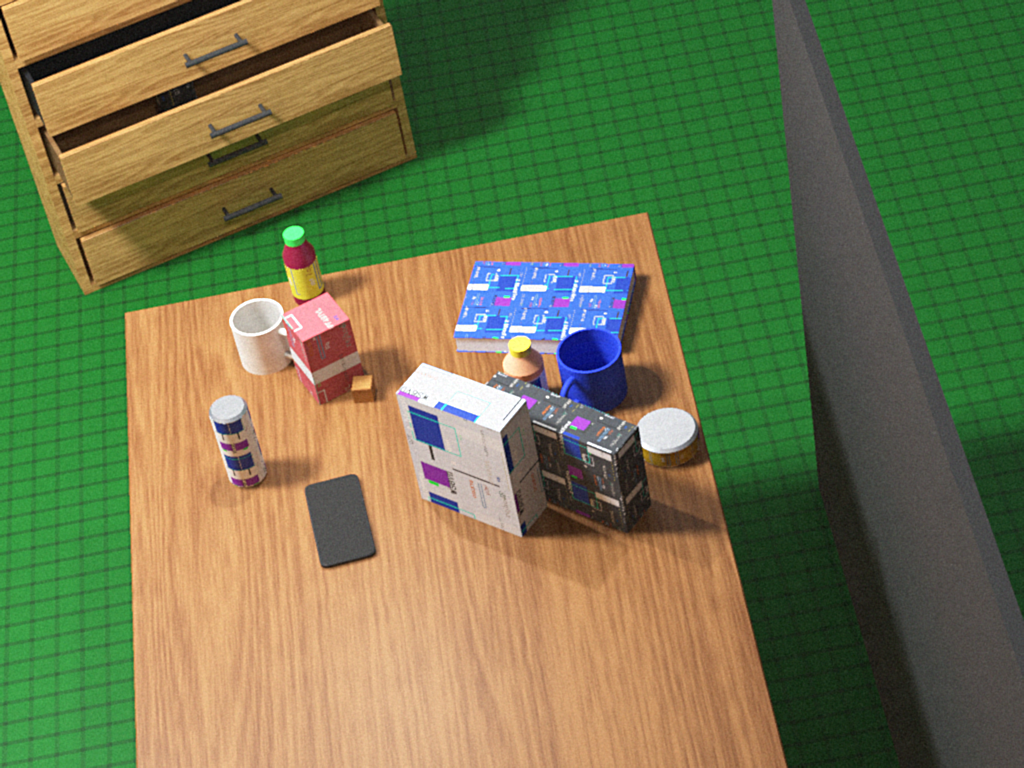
Input: Report the depth value at the bottle located at (302,266). Measure in m. Tell me briefly.
Output: About 3.89 meters.
Input: Can you measure the mug located at (261,336) to the book located at (542,303), in m? Tell me briefly.
Output: It comes to 0.40 meters.
Input: Based on this photo, what's the distance between the point at (230,610) and the bottle located at (302,266), in m? Tell me briefly.
Output: Looks like 0.59 meters.
Input: Give me the range from the camera to the mug located at (261,336). Measure in m. Tell me briefly.
Output: Around 3.80 meters.
